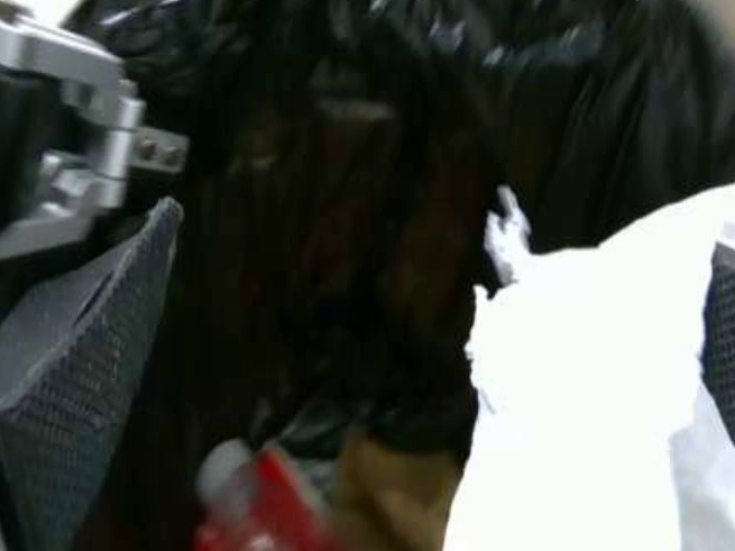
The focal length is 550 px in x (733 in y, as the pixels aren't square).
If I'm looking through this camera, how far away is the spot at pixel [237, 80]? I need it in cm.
19.2
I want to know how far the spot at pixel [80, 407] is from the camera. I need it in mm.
84
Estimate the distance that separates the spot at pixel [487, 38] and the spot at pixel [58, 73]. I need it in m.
0.125
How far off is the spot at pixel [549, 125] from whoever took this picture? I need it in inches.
6.9
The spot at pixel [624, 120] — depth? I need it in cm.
16.5
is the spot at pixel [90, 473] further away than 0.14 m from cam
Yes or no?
no
